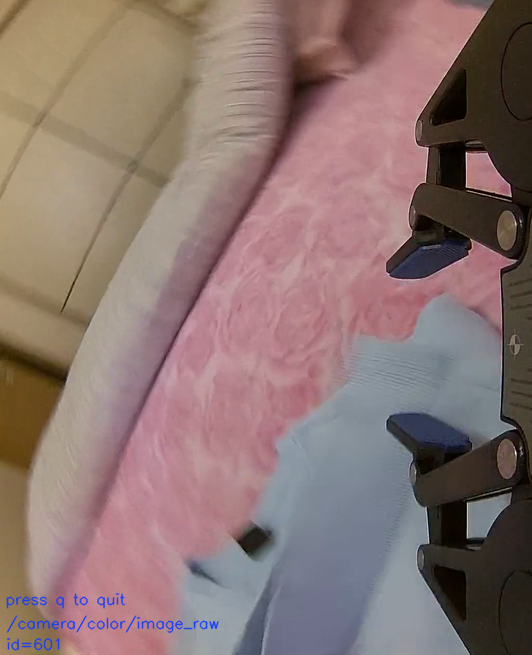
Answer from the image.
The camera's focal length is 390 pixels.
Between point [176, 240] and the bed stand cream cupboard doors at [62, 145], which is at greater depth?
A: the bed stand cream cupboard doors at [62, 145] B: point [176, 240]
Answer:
A: the bed stand cream cupboard doors at [62, 145]
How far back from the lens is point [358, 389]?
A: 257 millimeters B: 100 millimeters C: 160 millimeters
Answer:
A: 257 millimeters
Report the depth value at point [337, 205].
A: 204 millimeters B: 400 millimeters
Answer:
B: 400 millimeters
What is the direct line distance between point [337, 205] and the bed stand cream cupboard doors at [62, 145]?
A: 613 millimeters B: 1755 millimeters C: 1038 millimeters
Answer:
B: 1755 millimeters
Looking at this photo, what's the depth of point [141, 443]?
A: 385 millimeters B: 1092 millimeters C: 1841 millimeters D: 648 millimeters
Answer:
D: 648 millimeters
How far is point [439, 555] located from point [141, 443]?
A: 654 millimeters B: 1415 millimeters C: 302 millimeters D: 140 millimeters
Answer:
A: 654 millimeters
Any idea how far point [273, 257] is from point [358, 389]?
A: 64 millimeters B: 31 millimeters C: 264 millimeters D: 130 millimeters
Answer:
C: 264 millimeters
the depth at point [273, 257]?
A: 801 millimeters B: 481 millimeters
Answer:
B: 481 millimeters
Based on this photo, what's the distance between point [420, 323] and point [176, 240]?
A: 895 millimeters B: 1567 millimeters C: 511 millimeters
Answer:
C: 511 millimeters
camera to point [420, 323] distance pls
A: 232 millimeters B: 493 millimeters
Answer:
A: 232 millimeters
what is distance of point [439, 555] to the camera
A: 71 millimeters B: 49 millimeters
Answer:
A: 71 millimeters
